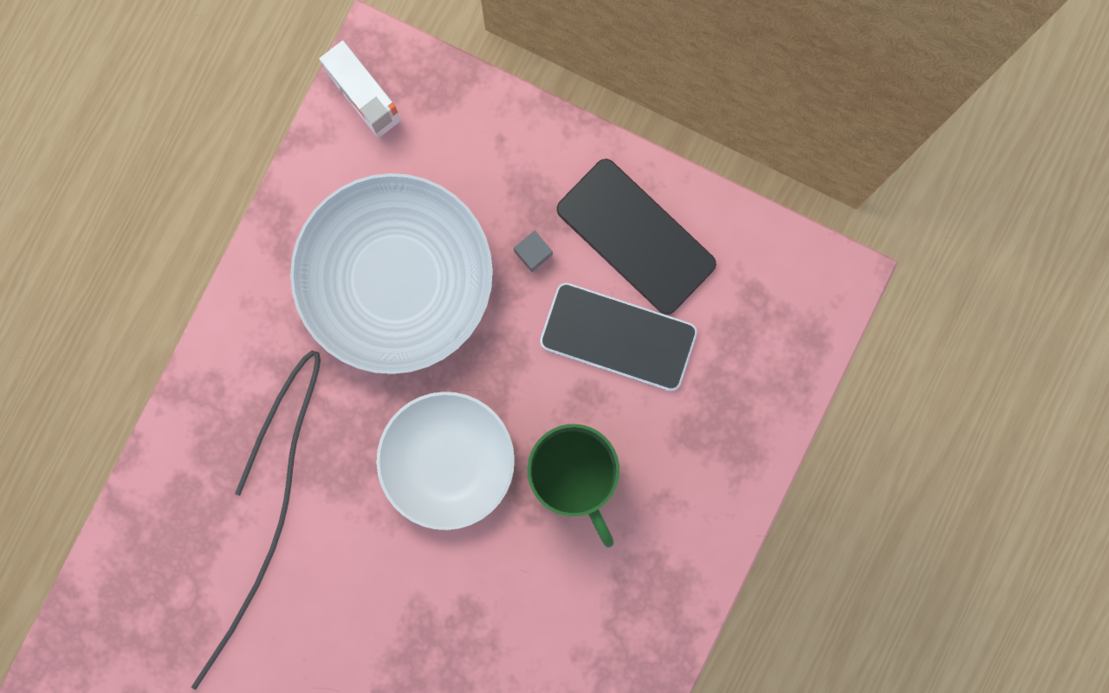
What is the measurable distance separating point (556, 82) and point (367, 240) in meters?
0.96

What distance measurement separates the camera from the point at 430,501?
5.418ft

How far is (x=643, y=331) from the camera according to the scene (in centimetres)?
166.5

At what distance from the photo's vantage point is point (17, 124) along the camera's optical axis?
2565 mm

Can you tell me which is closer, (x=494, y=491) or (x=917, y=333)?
(x=494, y=491)

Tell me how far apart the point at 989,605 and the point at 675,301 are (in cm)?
106.1

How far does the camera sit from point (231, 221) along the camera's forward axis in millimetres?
2551

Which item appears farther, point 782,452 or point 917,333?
point 917,333

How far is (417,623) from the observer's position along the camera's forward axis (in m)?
1.65

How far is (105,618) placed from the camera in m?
1.65

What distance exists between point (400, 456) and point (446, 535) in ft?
0.29

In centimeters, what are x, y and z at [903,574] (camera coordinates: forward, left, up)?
(250.2, -50.5, -33.1)

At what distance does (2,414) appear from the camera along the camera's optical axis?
2525 millimetres

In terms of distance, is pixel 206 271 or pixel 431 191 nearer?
pixel 431 191

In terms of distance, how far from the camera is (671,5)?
80.16 inches

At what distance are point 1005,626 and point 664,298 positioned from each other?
3.569 ft

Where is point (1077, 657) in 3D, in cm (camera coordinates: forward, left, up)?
(249.1, -75.4, -44.8)
